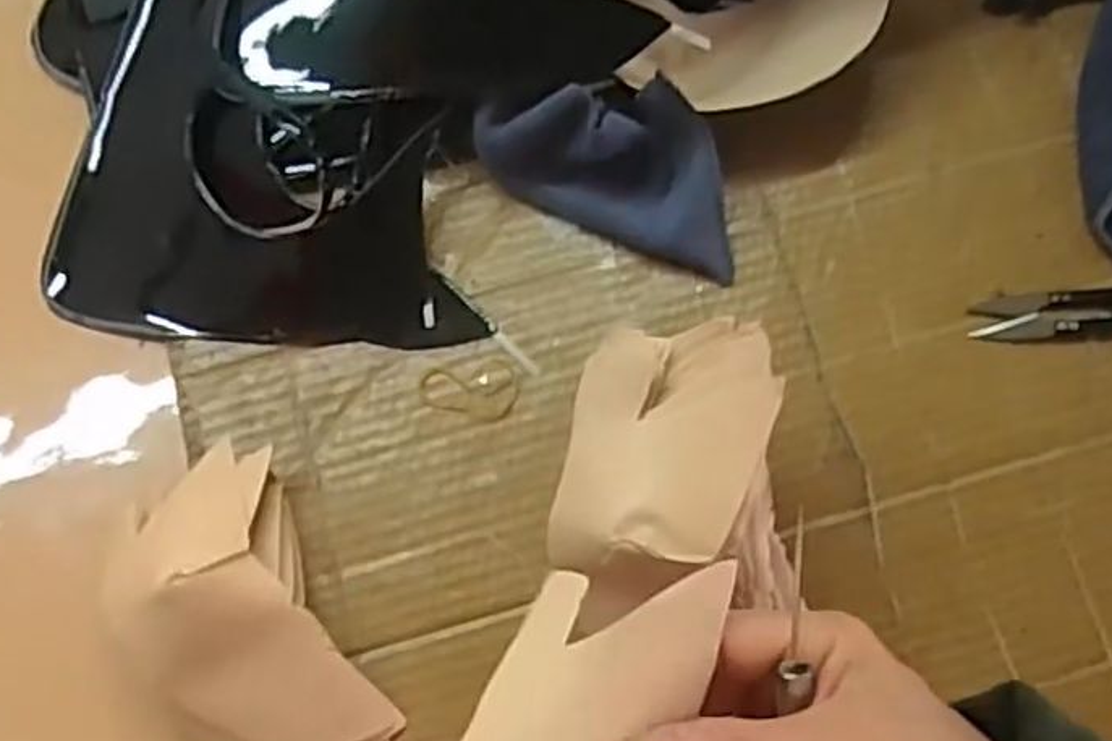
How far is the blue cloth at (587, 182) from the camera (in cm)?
48.0
